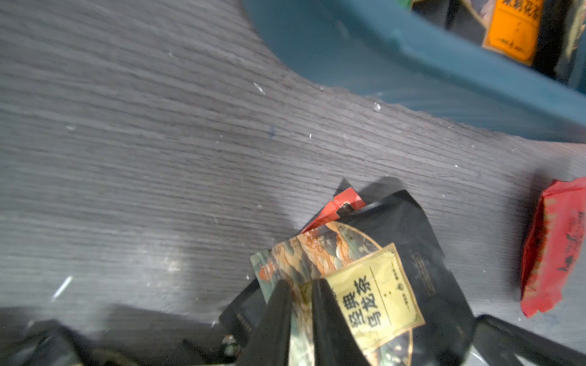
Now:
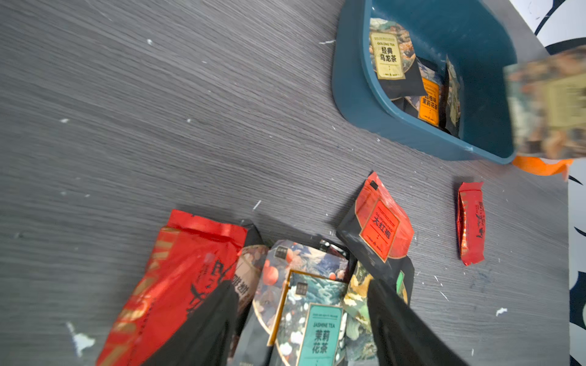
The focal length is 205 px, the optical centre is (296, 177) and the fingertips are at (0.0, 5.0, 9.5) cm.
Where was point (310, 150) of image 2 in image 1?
[196, 149]
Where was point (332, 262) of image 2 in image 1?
out of view
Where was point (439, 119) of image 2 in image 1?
[538, 46]
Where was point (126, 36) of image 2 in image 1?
out of view
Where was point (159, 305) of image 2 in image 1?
out of view
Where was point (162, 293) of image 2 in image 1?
out of view
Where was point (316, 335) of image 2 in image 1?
out of view
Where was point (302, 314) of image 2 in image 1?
out of view
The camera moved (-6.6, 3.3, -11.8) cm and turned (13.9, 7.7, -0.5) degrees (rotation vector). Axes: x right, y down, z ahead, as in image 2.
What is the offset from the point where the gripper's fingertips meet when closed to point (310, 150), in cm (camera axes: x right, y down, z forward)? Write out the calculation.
Match in image 1: (196, 149)
Lens distortion: small
Corrected for the turn = (196, 149) rotated by (-13.9, -7.7, 0.5) degrees = (160, 198)
Shift in x = 160 − 310 = -150 px
Pixels from centre = 160 − 296 = -136 px
Depth = (focal length × move right − pixels from centre × move ahead) / shift = (205 × (-6.6) − (-136) × (-11.8)) / (-150) = (-1353 − 1604.8) / (-150) = -2957.8 / (-150) = 19.7 cm
Right of the camera ≈ 1.4 cm
Down from the camera ≈ -2.4 cm
From the fingertips = (right, down, depth) − fingertips = (1.4, -2.4, 19.7) − (0.0, 5.0, 9.5) = (1.4, -7.4, 10.2) cm
Between the fingers? no
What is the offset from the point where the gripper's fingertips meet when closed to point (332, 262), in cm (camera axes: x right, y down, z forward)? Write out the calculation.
Match in image 1: out of view, so can't triangulate
Depth by eye ≈ 17.7 cm
Right of the camera ≈ 3.1 cm
Down from the camera ≈ 6.9 cm
From the fingertips = (right, down, depth) − fingertips = (3.1, 6.9, 17.7) − (0.0, 5.0, 9.5) = (3.1, 1.9, 8.2) cm
Between the fingers? no
